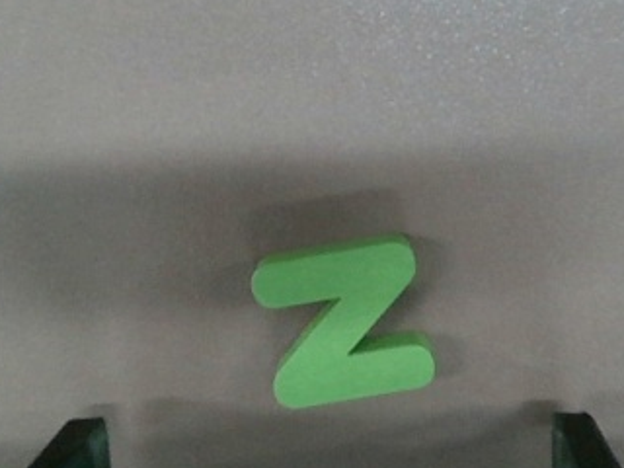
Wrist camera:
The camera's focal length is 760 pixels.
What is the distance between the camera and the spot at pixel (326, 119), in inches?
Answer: 5.7in.
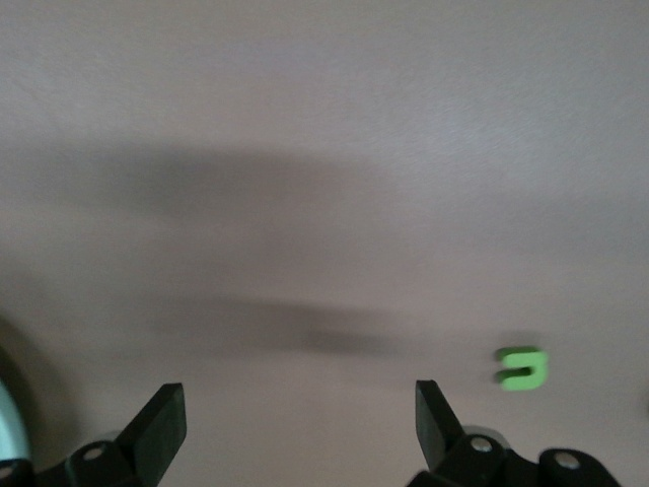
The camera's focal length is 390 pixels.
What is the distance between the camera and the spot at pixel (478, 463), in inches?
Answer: 3.8in.
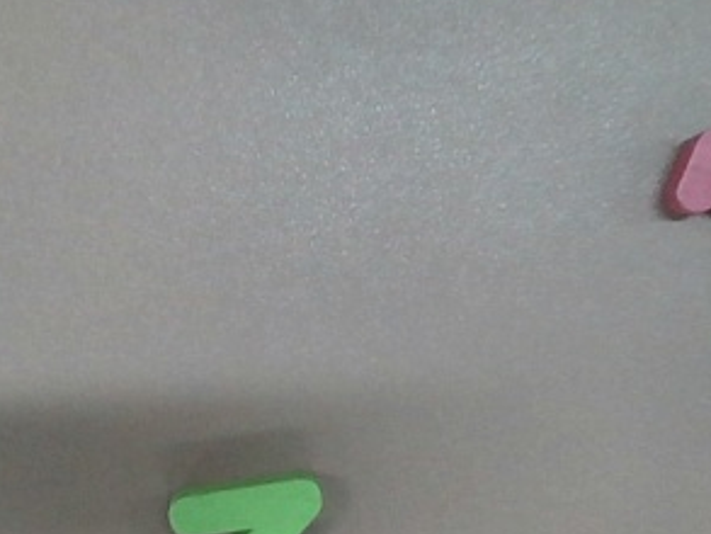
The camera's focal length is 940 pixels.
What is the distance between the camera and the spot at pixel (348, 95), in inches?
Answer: 7.7in.
